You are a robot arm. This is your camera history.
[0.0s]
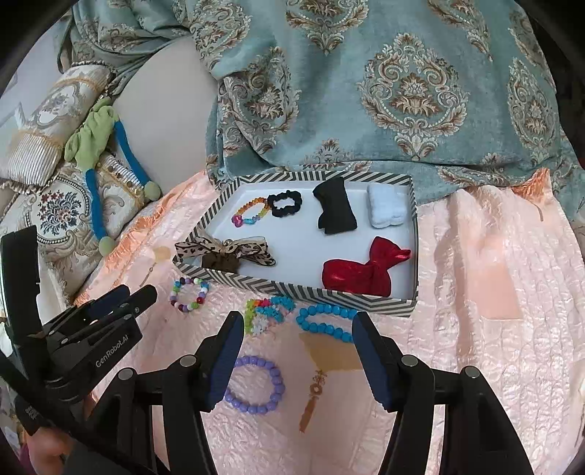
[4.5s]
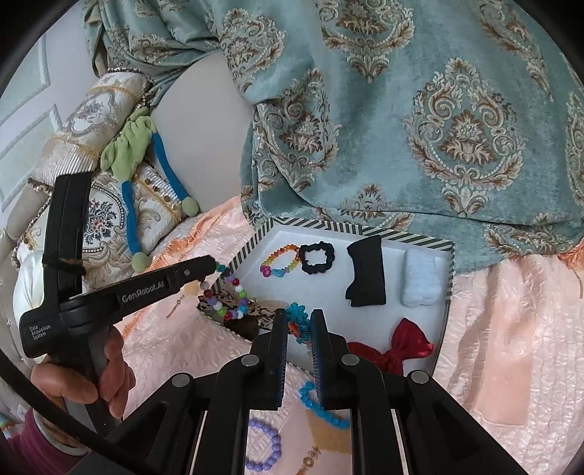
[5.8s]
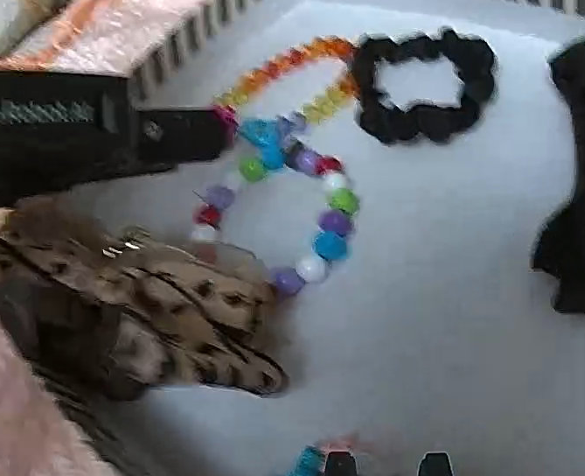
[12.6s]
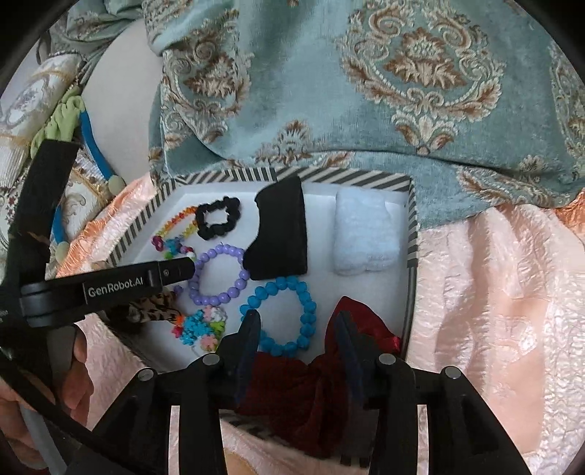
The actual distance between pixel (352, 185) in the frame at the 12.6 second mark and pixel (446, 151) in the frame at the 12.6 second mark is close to 134 millimetres.
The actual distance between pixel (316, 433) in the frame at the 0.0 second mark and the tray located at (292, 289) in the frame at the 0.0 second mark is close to 147 millimetres.
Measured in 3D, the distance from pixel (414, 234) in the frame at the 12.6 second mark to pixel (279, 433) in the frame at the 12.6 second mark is 156 millimetres.
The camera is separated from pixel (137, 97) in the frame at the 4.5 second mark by 572 millimetres.
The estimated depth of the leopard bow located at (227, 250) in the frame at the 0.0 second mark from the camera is 290 millimetres.
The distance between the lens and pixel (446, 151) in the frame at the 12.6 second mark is 201 millimetres.
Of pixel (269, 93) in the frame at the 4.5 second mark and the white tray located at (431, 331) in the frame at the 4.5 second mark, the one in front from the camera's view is the white tray located at (431, 331) in the frame at the 4.5 second mark.
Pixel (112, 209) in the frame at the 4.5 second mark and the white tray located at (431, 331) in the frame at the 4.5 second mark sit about 895 millimetres from each other.
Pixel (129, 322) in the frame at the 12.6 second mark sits 174 millimetres from the camera.
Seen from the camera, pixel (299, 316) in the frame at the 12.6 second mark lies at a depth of 164 millimetres.
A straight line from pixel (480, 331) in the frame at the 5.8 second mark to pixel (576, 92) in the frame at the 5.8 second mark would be 91 millimetres long.
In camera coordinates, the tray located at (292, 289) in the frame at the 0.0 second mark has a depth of 234 millimetres.
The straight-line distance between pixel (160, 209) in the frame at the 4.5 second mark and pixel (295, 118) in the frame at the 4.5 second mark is 581 millimetres.
